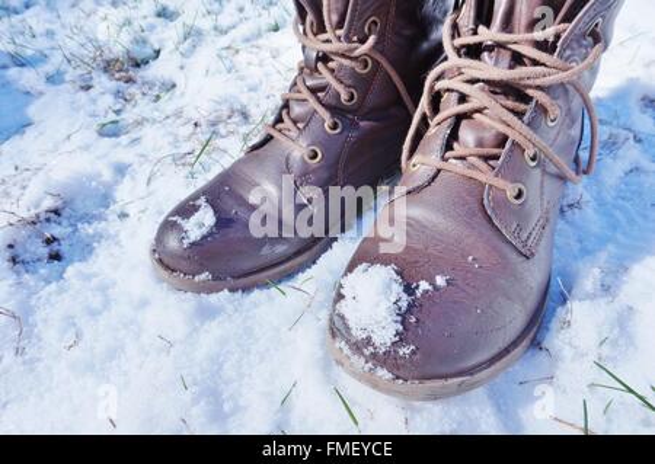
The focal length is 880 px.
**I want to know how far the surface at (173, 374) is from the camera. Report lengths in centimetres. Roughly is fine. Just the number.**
46

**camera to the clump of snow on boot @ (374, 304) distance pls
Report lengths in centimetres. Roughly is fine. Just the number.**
43

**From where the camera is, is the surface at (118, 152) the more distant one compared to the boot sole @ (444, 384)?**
Yes

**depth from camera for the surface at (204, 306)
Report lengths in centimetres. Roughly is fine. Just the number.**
49

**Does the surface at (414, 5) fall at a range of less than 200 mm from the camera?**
No

